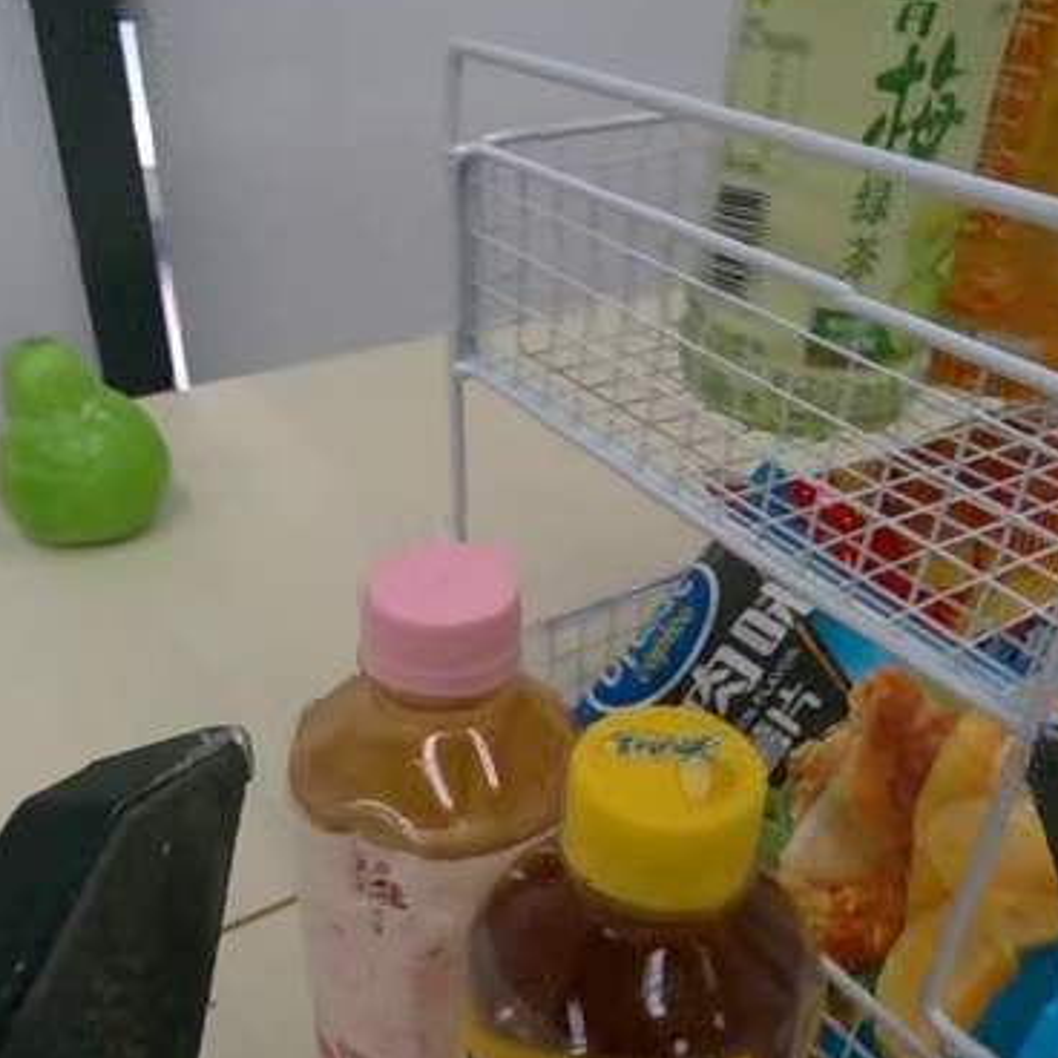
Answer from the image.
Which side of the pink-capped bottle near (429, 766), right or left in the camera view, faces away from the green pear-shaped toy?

right

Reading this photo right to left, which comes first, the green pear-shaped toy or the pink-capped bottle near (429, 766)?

the pink-capped bottle

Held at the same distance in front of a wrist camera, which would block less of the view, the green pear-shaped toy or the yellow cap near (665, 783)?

the yellow cap

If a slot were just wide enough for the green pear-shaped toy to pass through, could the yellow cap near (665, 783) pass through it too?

yes

